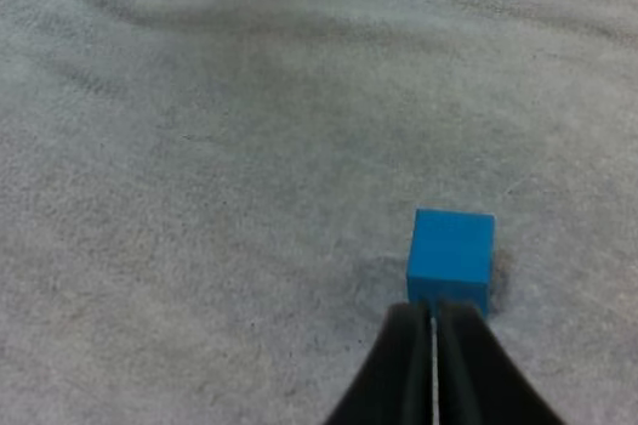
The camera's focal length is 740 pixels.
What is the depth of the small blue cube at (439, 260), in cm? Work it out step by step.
Real size ~ 4.1 cm
Opposite edges: (407, 257), (492, 265)
Size in the image = sqrt((492 - 407)**2 + (265 - 257)**2) = 85 px
Depth = focal length * real size / size in the image = 740 * 4.1 / 85 = 35.7 cm
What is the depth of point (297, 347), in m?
0.364
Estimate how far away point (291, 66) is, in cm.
50.2
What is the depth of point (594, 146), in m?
0.440
